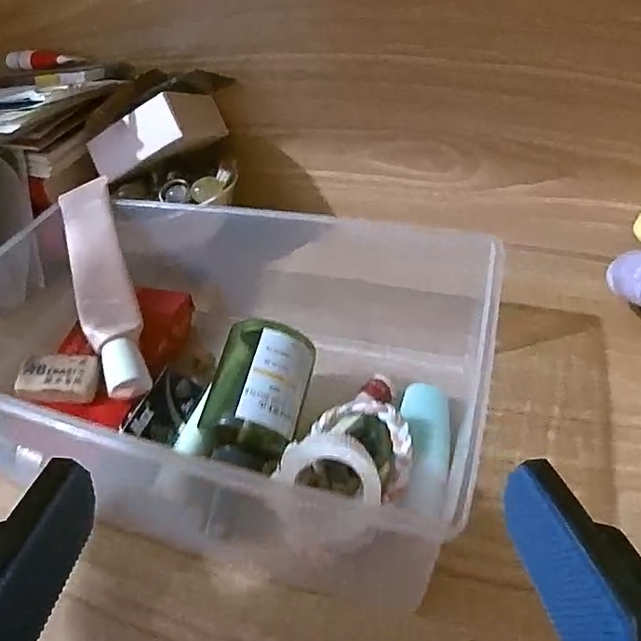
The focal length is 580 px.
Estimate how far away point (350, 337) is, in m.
0.322
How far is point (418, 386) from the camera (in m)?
0.271
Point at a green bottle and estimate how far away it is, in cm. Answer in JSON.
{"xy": [251, 410], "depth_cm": 22.7}
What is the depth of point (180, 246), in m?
0.324
